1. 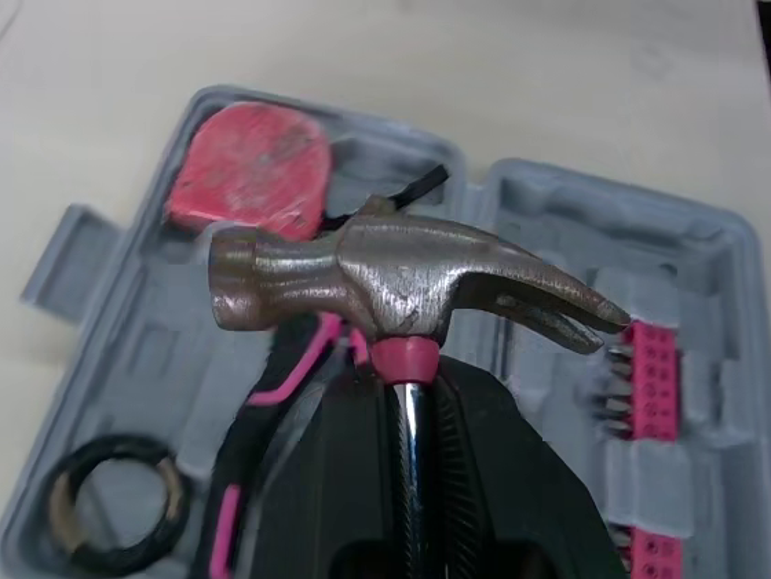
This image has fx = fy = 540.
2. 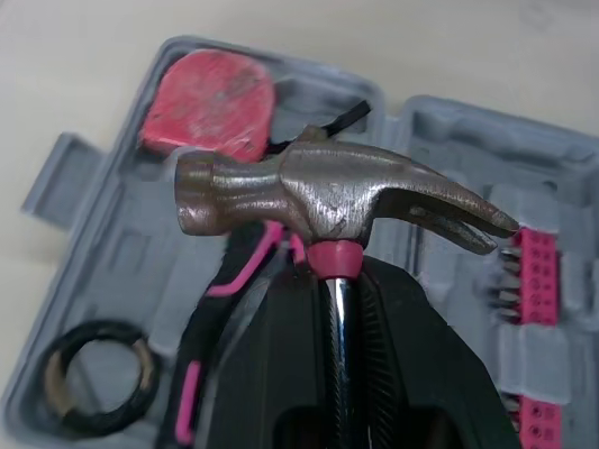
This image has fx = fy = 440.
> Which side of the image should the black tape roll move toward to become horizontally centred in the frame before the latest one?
Right
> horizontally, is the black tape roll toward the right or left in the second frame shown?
Left
